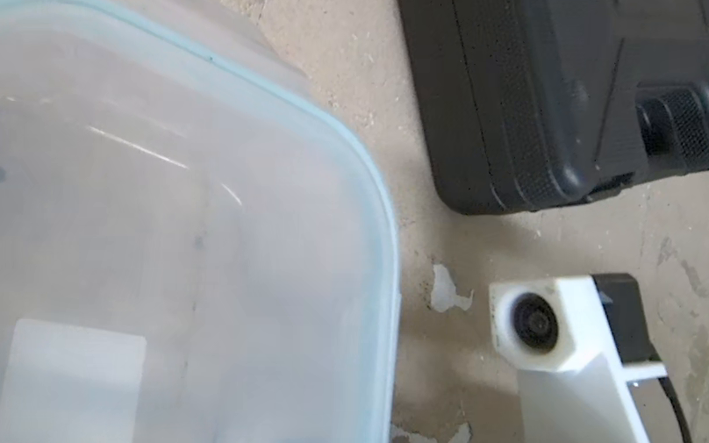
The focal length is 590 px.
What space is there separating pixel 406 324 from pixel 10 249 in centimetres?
17.6

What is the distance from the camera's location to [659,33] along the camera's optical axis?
13.18 inches

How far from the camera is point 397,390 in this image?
0.274 m

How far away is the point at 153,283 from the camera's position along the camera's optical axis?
7.67 inches

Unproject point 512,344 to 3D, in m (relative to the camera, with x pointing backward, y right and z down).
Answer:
(-0.257, 0.056, 0.043)

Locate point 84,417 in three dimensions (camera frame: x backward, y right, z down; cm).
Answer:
(-17.4, -8.4, 5.8)

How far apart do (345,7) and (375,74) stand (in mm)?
33

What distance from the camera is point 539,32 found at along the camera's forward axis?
0.261 m

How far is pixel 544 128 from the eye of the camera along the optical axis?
0.865 feet

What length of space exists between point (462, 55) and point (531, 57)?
28 millimetres

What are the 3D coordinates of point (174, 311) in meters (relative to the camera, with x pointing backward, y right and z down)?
(-0.200, -0.063, 0.030)

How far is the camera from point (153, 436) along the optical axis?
0.623ft

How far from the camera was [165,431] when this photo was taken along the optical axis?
19.3 centimetres

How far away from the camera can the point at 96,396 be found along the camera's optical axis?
0.177 meters

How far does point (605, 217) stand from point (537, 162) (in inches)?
6.72

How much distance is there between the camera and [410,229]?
0.291 m

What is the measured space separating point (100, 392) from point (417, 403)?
148 mm
